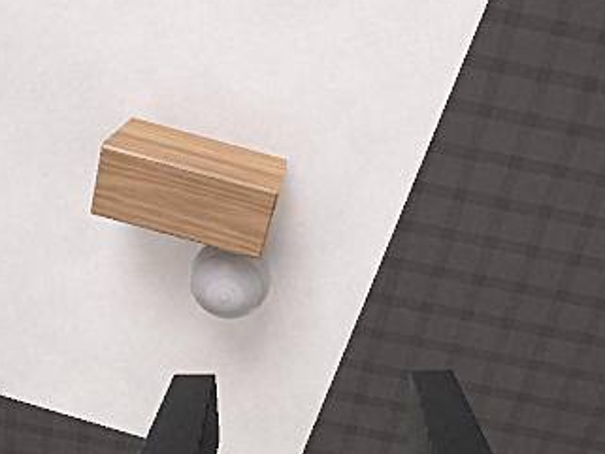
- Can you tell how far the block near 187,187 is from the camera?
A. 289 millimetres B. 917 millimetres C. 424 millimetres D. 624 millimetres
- A
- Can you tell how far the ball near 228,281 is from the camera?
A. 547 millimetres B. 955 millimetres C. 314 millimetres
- C
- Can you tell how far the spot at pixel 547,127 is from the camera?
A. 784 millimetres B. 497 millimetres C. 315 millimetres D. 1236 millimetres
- C
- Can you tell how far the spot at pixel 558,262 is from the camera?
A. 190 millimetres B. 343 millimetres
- B
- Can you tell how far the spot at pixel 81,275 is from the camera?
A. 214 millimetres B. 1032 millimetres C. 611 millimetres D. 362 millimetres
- D
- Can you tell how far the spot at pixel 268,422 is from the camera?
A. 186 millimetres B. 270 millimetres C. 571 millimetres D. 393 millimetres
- D
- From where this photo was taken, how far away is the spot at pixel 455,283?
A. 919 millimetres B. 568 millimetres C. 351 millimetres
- C
